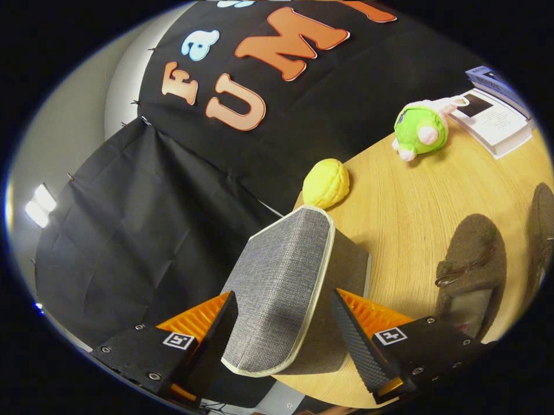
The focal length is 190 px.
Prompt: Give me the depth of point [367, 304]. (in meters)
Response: 0.109 m

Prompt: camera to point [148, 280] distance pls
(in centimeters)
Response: 75.9 cm

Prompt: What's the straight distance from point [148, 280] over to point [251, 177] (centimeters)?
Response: 90.1 cm

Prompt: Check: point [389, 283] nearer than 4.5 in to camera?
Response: no

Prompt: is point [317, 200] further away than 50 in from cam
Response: no

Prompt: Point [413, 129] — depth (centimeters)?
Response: 26.3 cm

